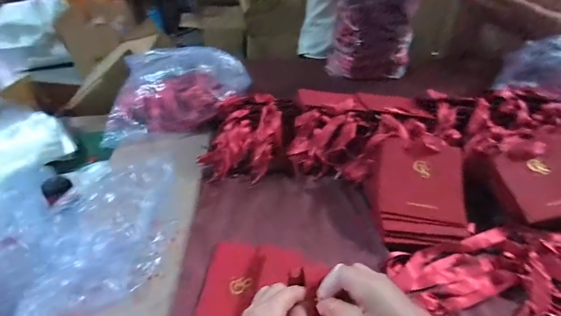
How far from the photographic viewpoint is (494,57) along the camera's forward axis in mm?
1207

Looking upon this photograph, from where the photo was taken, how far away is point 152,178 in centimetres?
62.4

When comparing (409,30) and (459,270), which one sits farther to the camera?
(409,30)

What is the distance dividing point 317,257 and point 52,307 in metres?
0.392

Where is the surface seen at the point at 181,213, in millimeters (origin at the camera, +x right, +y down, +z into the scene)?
(-175, 98, 551)

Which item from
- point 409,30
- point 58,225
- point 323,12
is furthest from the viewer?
point 323,12

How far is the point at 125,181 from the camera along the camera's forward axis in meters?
0.616

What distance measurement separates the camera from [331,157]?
2.110ft

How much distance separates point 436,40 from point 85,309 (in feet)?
5.453

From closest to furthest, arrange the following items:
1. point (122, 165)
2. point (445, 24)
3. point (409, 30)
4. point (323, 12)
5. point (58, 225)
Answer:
point (58, 225), point (122, 165), point (409, 30), point (323, 12), point (445, 24)

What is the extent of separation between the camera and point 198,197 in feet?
1.904

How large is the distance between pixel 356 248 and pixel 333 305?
199 mm

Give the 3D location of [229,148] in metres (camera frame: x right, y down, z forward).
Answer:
(-0.101, -0.018, 0.611)

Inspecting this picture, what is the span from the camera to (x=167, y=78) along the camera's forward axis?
73.1 cm

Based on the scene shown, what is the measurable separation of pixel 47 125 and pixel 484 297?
1.278 meters

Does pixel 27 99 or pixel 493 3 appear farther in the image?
pixel 27 99

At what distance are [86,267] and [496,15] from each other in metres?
1.433

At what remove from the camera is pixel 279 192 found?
59.4cm

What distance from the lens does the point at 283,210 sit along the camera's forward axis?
1.876ft

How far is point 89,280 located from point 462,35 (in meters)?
1.549

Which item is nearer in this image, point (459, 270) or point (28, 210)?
point (459, 270)

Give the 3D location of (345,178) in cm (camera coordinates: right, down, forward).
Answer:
(13.4, 4.2, 63.9)

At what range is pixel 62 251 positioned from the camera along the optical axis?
1.479ft
